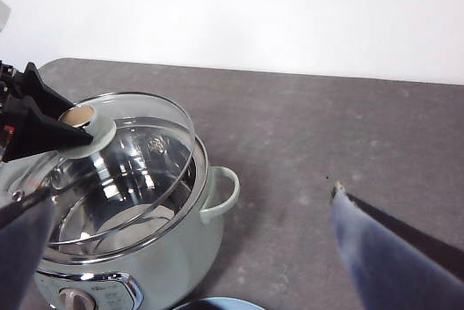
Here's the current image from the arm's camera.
Within the frame, could more equal-width items be lined up side by side to the left of the lid seen at 134,166 than to its right?
Answer:
no
Hit the lid seen at 134,166 sideways toward the nearest side edge of the frame. Which way is that, right or left?
Answer:
left
